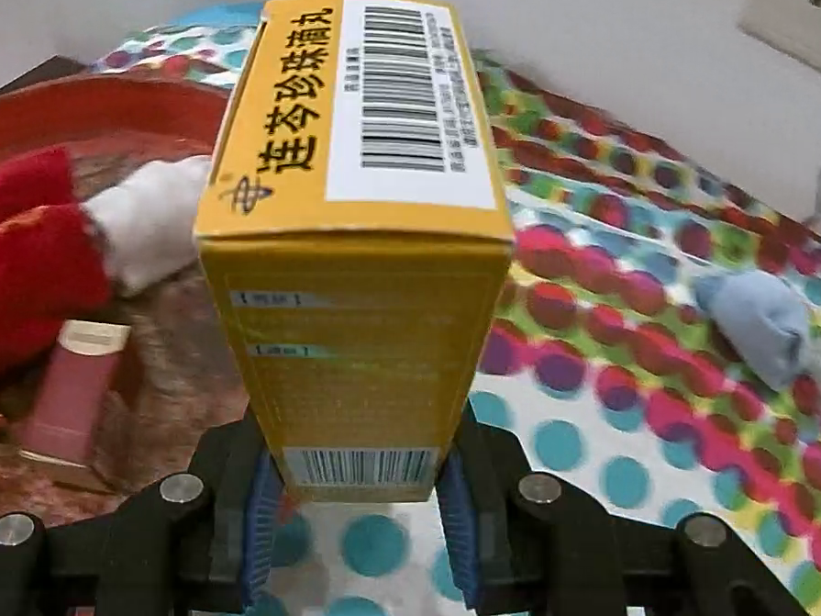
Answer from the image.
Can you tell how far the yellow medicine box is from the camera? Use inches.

2.0

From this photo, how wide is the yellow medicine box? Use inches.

1.2

